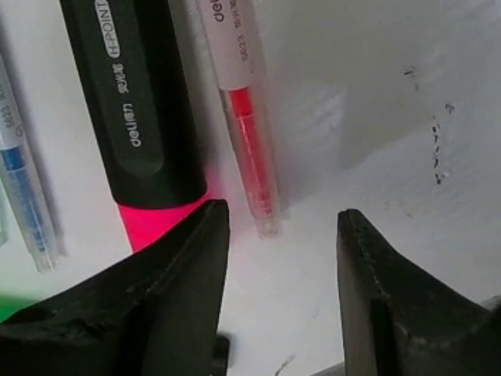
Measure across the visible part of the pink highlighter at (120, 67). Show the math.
True size ≈ 2.5 cm
Opposite edges: (80, 78), (178, 52)
Apparent size = √((178 − 80)² + (78 − 52)²) = 101 px
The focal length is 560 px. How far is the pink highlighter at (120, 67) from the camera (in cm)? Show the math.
Distance = focal length × true size ÷ apparent size = 560 × 2.5 ÷ 101 = 13.9 cm
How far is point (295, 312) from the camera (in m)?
0.204
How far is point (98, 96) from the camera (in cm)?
13.9
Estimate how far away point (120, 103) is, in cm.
13.9
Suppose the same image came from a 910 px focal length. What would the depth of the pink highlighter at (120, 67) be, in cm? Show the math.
Distance = focal length × true size ÷ apparent size = 910 × 2.5 ÷ 101 = 22.5 cm
